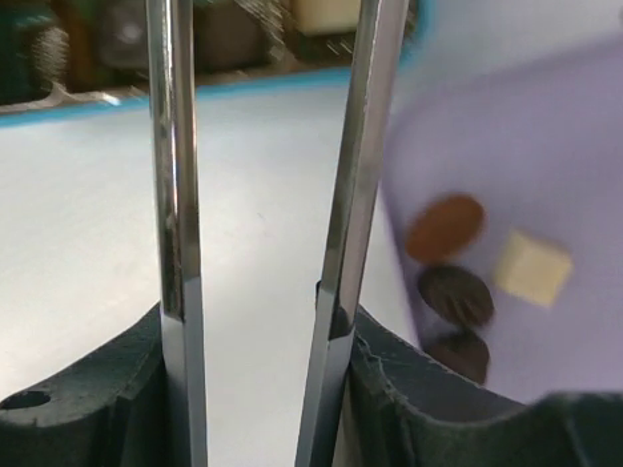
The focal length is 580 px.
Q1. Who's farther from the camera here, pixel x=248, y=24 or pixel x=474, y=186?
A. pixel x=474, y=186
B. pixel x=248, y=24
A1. A

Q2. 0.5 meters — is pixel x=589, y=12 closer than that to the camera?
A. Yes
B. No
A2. A

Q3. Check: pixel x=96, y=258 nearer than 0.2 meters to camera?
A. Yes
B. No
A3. B

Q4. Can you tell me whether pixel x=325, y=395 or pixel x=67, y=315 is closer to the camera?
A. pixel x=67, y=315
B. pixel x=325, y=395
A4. B

